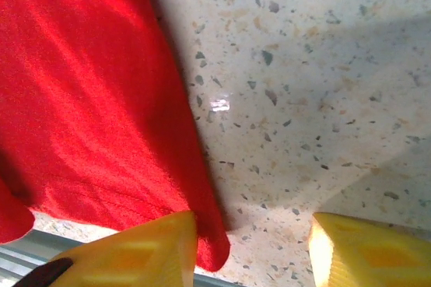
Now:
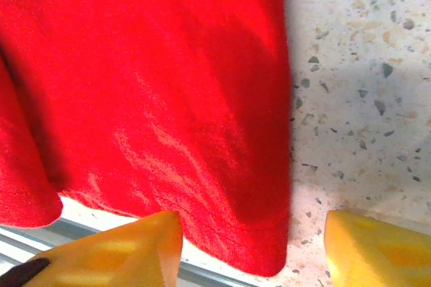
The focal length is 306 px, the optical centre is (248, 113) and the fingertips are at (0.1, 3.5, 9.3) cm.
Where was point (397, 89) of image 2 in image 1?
[281, 77]
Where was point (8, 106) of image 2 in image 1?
out of view
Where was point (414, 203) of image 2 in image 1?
[329, 192]
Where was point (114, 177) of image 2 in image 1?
[64, 187]
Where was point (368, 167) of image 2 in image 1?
[278, 159]
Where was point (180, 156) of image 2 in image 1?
[108, 158]
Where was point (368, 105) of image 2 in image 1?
[260, 96]
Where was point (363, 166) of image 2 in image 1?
[273, 158]
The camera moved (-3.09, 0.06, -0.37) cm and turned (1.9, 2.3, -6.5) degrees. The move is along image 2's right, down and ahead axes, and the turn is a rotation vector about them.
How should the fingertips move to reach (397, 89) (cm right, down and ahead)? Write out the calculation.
Match in image 1: (281, 77)
Lens distortion: small
Without the rotation = (281, 77) rotated by (-1.9, -2.3, 6.5) degrees = (272, 91)
Disparity in x = 272 − 397 = -125 px
Pixels from centre = 272 − 248 = 24 px
Depth = (focal length × move right − pixels from centre × move ahead) ÷ disparity = (306 × (-3.09) − 24 × (-0.37)) ÷ (-125) = (-945.54 − (-8.88)) ÷ (-125) = -936.66 ÷ (-125) = 7.5 cm
Right of the camera = (x − centre x) × depth ÷ focal length = (397 − 248) × 7.5 ÷ 306 = 3.7 cm
Down from the camera = (y − centre y) × depth ÷ focal length = (89 − 113) × 7.5 ÷ 306 = -0.6 cm
From the fingertips = (right, down, depth) − fingertips = (3.7, -0.6, 7.5) − (0.1, 3.5, 9.3) = (3.6, -4.1, -1.8) cm
Between the fingers? no
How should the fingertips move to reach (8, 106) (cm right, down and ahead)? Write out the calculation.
Match in image 1: out of view, so can't triangulate
Estimated depth ≈ 12.8 cm
Right of the camera ≈ -10.2 cm
Down from the camera ≈ -0.3 cm
From the fingertips = (right, down, depth) − fingertips = (-10.2, -0.3, 12.8) − (0.1, 3.5, 9.3) = (-10.3, -3.8, 3.5) cm
Between the fingers? no
